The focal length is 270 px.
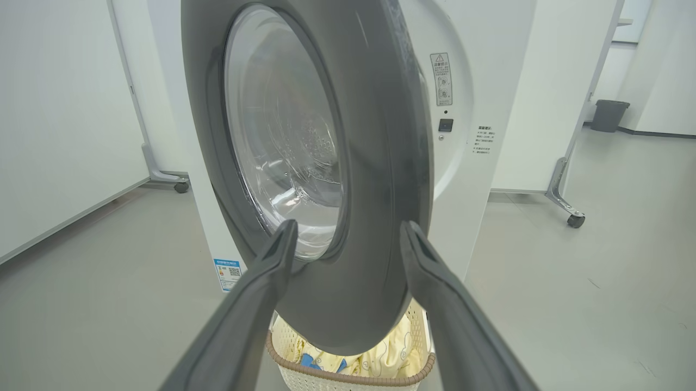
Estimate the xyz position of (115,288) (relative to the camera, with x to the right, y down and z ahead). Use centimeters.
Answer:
(-64.2, 27.9, 71.8)

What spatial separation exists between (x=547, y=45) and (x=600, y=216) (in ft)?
2.416

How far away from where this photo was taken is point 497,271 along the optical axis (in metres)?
0.803

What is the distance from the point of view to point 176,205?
114.8 centimetres

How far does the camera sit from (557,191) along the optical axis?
3.731 ft

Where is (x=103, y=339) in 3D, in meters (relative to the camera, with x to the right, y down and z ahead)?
(-0.555, 0.345, 0.581)

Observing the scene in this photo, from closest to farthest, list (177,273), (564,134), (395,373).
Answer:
1. (395,373)
2. (177,273)
3. (564,134)

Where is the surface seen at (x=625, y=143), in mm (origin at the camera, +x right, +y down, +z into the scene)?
(2303, -372, 2118)

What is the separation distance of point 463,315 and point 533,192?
1357 millimetres

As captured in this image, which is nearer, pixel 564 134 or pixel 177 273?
pixel 177 273

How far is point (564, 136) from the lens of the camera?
41.39 inches

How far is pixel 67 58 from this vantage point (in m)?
0.857

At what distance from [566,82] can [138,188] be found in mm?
1927

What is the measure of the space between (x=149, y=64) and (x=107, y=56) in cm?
14.0

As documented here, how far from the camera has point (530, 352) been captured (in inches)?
22.45

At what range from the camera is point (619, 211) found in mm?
1125

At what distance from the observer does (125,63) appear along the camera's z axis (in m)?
1.081

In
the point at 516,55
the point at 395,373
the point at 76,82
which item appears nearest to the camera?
the point at 516,55

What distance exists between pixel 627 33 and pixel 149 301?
11.600 ft

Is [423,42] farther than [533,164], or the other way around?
[533,164]

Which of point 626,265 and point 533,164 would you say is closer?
point 626,265

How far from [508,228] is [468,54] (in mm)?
839

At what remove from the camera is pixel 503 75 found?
39.7 centimetres
